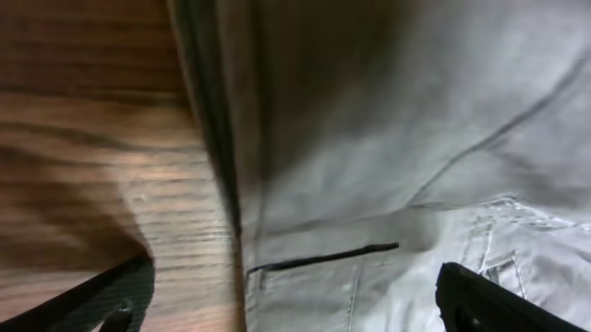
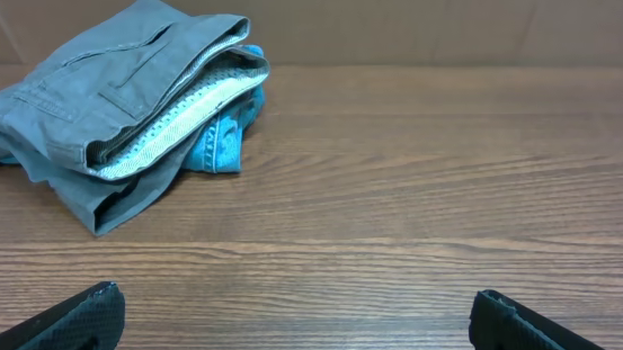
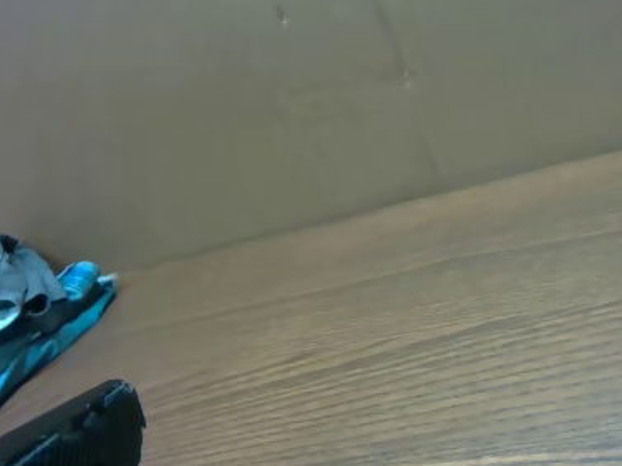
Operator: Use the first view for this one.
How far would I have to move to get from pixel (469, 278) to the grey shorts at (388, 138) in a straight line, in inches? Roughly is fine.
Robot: I get 2 in.
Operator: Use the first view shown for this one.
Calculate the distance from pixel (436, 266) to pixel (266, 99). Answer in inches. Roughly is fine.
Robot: The distance is about 5 in.
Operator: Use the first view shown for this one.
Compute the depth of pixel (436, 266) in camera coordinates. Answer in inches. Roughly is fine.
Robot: Close to 6 in.
